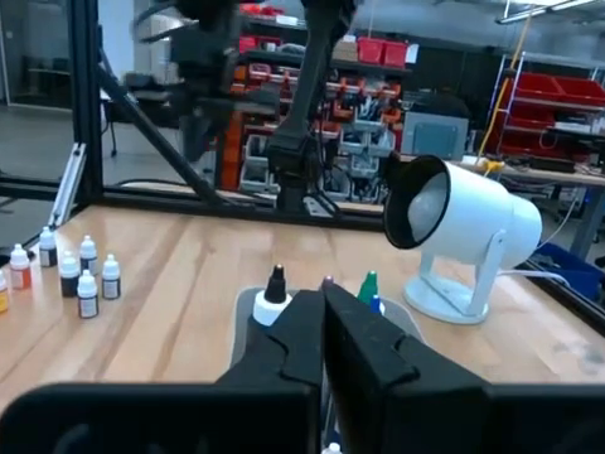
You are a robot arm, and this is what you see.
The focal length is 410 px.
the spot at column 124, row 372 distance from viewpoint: 33.3 centimetres
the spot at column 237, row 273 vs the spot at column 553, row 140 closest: the spot at column 237, row 273
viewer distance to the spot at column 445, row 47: 428.8 centimetres
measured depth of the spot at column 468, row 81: 433.0 centimetres
